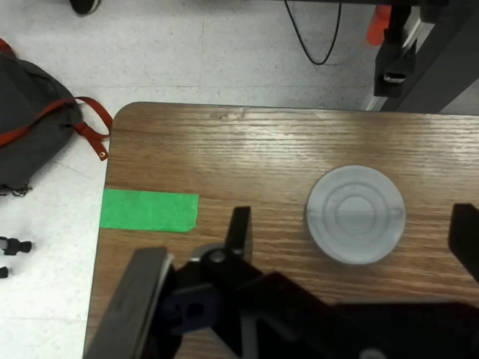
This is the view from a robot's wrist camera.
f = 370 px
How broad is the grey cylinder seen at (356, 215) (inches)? 1.8 in.
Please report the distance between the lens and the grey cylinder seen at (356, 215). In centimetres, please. 16.4 cm.
